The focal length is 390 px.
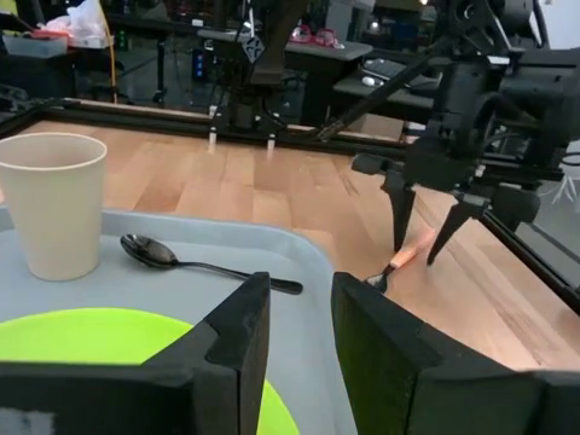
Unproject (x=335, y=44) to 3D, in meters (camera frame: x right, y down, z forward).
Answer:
(0.124, -0.481, 1.093)

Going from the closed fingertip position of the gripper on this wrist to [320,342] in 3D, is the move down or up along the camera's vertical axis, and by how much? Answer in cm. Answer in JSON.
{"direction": "down", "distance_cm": 7.9}

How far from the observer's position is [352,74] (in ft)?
3.63

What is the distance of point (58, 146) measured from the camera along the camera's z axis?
1.032 ft

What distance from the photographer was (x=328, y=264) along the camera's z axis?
36.7 centimetres

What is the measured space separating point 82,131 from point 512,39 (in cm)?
61.5

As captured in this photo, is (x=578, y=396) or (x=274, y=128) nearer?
(x=578, y=396)

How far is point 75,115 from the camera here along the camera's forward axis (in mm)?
663

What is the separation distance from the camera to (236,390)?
60 millimetres

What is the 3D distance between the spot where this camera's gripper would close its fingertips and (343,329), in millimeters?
22

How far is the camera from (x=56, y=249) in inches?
11.62

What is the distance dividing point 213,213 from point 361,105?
0.40 metres

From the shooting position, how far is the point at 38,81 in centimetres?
200.1

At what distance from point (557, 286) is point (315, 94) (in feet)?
2.54

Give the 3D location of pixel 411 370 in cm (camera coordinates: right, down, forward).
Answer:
(1.8, 2.3, 5.9)

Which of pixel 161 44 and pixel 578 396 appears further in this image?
pixel 161 44

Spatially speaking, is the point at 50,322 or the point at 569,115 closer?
the point at 50,322

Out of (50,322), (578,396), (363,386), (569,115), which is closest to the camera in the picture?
(578,396)

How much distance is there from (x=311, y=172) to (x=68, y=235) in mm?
406

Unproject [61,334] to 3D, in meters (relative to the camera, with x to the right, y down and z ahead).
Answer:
(-0.151, 0.077, 0.246)

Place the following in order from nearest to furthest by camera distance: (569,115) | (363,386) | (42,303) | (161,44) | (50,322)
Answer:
(363,386) → (50,322) → (42,303) → (569,115) → (161,44)

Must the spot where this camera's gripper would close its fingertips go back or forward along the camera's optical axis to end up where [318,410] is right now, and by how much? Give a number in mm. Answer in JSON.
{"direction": "forward", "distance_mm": 148}

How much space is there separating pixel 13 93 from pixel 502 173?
2.56 meters

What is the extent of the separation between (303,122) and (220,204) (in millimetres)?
662

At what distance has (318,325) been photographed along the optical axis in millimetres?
327

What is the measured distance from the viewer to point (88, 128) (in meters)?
0.65

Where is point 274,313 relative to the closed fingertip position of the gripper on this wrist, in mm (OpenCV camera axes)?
(-16, 62, 224)
